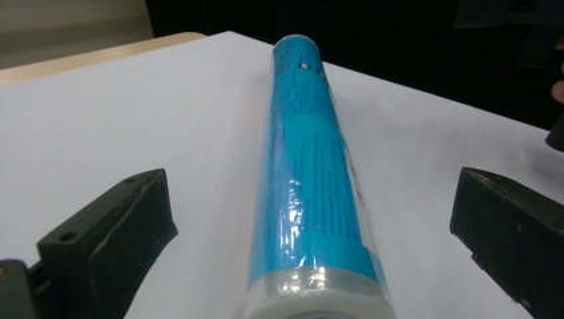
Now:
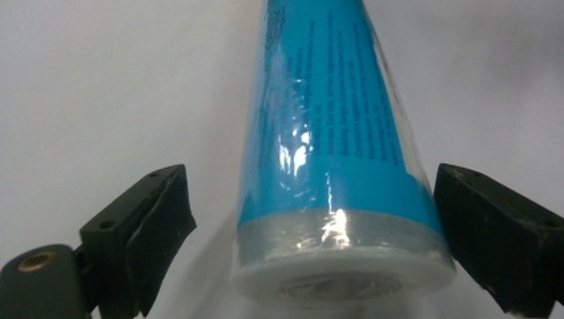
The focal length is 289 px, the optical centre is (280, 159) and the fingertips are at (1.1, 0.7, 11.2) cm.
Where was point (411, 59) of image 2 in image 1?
[377, 157]
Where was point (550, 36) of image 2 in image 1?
[478, 146]
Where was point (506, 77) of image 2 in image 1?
[447, 176]
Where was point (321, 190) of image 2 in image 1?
[309, 255]
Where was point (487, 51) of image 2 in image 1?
[434, 154]
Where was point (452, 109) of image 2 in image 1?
[408, 199]
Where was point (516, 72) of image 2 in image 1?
[455, 172]
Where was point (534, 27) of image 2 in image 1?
[467, 138]
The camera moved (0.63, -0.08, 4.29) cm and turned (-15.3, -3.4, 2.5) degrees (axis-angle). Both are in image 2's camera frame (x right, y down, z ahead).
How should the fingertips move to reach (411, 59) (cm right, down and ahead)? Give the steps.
Match in image 1: (377, 157)
Lens distortion: small, but there's too little parallax to triangulate reliably
Depth by eye ≈ 19.0 cm
Right of the camera = (x − centre x) × depth / focal length = (411 − 280) × 19.0 / 289 = 8.6 cm
Down from the camera = (y − centre y) × depth / focal length = (59 − 159) × 19.0 / 289 = -6.6 cm
From the fingertips = (right, down, depth) − fingertips = (8.6, -6.6, 19.0) − (1.1, 0.7, 11.2) = (7.5, -7.3, 7.8) cm
Between the fingers? no
